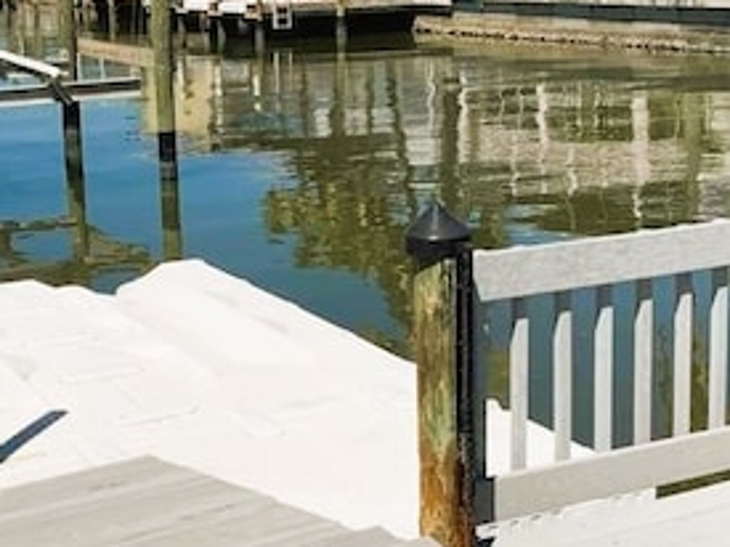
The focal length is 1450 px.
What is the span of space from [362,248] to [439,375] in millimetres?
8767

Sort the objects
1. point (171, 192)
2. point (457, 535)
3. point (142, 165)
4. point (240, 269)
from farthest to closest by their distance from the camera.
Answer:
point (142, 165), point (171, 192), point (240, 269), point (457, 535)

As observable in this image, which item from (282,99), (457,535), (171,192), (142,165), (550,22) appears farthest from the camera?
(550,22)

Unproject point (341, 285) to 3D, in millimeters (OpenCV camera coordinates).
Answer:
(-191, 93, 11500)

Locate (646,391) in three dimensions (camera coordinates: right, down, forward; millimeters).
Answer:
(890, 373, 4682)

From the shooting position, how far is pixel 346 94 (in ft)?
80.5

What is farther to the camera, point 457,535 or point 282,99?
point 282,99

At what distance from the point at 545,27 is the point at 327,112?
33.5ft

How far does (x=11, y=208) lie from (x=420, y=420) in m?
12.1

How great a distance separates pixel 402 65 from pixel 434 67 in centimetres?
92

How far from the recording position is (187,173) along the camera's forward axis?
57.4ft

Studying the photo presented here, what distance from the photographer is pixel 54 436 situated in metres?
6.68

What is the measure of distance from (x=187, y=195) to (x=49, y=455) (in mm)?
9750

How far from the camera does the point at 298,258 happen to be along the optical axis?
41.0 ft

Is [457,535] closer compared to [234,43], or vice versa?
[457,535]

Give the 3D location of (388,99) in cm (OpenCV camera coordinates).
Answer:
(38, -283, 2361)

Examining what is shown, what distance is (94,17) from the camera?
139 feet

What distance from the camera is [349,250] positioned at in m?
12.7

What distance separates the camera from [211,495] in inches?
195

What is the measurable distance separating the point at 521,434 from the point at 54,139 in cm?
1709

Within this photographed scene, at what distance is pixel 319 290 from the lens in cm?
1135

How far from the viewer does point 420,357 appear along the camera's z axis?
13.5 feet

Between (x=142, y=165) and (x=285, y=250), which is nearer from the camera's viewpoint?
(x=285, y=250)
